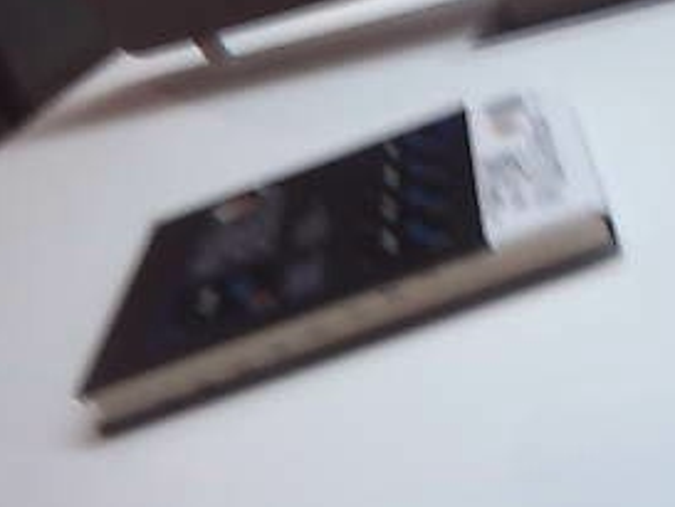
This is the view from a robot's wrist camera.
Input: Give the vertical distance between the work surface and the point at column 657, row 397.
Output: 0.0 centimetres
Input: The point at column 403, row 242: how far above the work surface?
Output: 2.5 centimetres
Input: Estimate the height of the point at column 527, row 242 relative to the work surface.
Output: 1.9 centimetres
